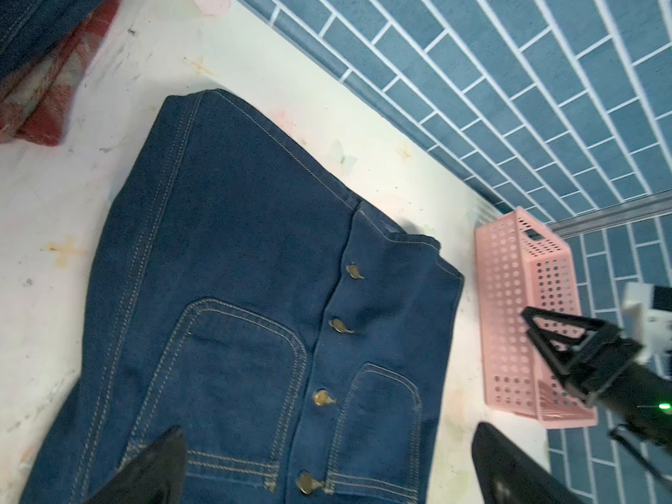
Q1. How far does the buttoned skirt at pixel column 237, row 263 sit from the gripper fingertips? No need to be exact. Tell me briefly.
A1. I estimate 214 mm.

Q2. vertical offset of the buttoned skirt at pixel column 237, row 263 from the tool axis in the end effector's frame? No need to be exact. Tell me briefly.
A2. You'd move 36 mm down.

